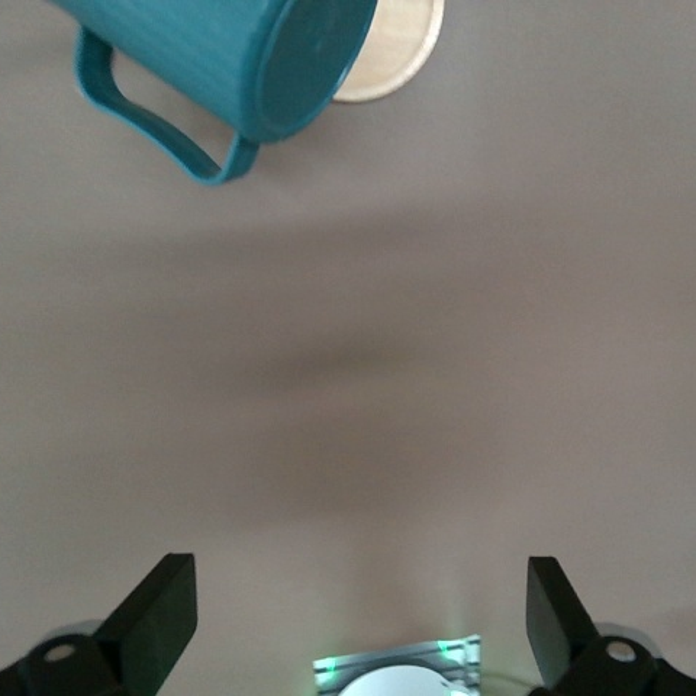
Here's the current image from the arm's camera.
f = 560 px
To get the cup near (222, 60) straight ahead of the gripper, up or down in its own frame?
up

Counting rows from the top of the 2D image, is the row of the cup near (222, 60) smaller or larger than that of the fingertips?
smaller

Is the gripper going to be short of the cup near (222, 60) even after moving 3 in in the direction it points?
nope

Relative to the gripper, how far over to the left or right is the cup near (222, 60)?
left 5.5 cm

